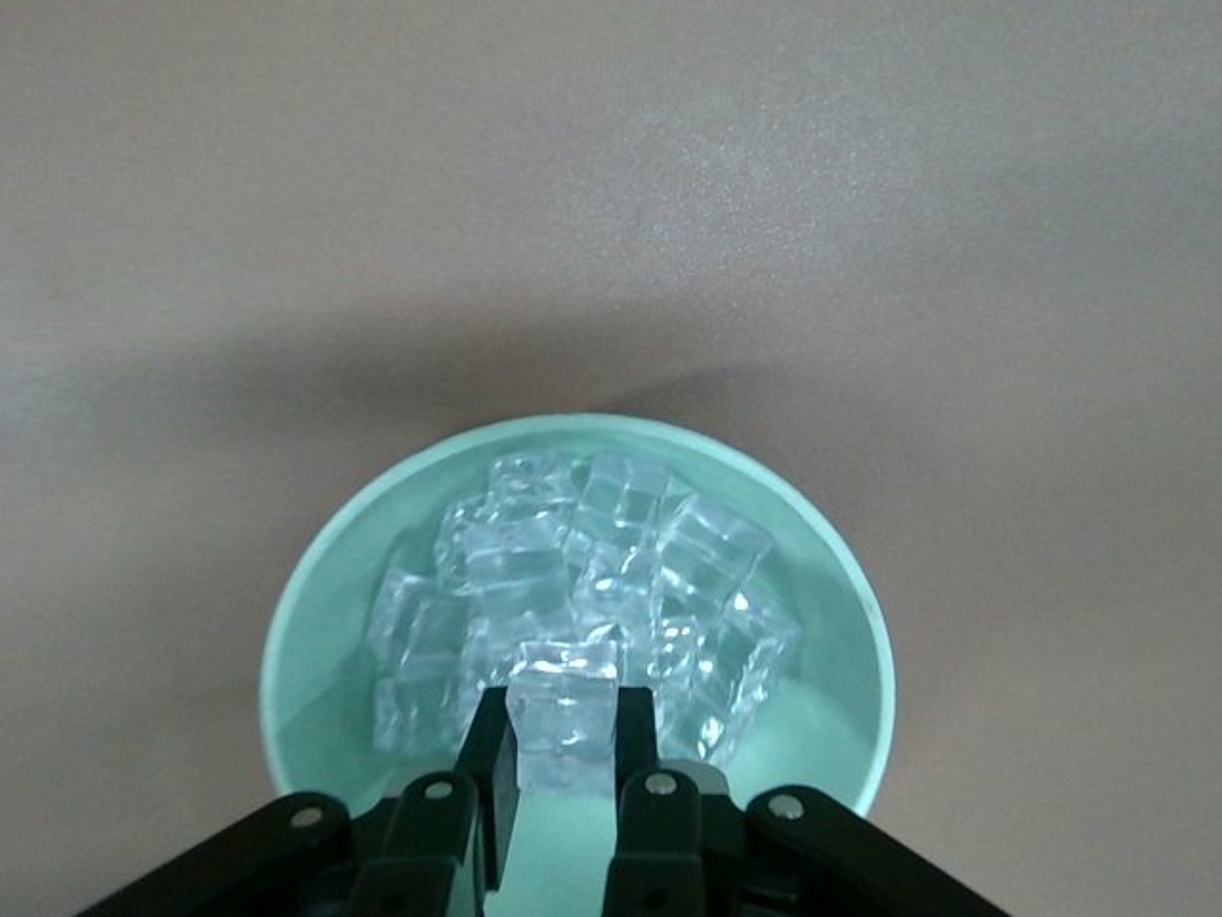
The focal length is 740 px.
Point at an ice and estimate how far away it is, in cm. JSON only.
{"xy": [711, 549], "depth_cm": 17.7}
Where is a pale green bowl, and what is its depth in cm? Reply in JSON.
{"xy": [821, 734], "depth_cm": 17.3}
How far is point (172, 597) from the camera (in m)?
0.205
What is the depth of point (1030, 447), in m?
0.199
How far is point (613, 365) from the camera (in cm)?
19.2
